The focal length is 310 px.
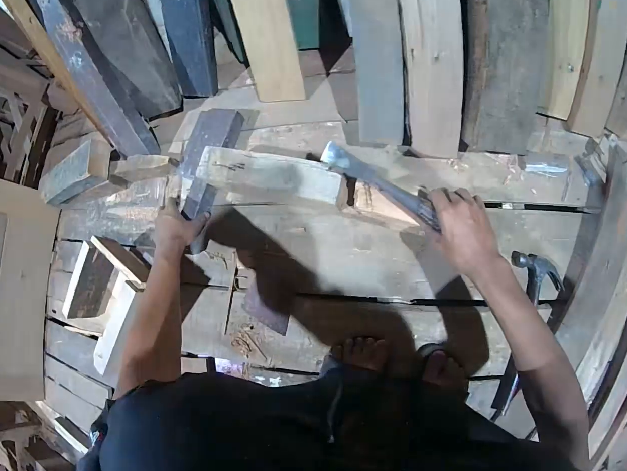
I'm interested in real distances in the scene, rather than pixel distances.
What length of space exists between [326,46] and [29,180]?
117.4 centimetres

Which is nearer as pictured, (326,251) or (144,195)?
(326,251)

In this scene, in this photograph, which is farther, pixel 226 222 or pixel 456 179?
pixel 226 222

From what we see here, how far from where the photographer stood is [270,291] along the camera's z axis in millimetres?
612

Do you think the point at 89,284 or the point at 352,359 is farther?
the point at 89,284

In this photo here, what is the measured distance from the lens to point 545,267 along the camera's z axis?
1.581 feet

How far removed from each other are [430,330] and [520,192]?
0.338m

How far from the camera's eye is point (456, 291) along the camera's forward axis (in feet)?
1.764

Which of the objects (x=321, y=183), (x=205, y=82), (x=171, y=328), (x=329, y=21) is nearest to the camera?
(x=171, y=328)

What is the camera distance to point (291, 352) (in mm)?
584

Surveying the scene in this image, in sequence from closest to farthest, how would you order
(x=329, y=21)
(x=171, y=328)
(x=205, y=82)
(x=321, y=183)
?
1. (x=171, y=328)
2. (x=321, y=183)
3. (x=329, y=21)
4. (x=205, y=82)

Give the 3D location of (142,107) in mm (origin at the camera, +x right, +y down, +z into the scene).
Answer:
(-427, -335, 653)

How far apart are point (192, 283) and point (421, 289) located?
0.487 meters

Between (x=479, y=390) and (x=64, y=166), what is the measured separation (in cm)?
118.1

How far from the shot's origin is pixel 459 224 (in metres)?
0.381

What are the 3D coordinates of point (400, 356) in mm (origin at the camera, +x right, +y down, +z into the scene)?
(164, 216, 516)

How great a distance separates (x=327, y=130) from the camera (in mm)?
648

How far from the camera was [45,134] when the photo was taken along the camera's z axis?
872 millimetres

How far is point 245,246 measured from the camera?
0.645m

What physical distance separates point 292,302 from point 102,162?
610mm

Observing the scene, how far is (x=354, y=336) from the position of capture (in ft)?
1.812

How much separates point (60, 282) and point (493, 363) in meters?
1.233

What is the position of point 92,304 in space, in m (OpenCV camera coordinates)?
(-0.576, 0.182, 0.645)
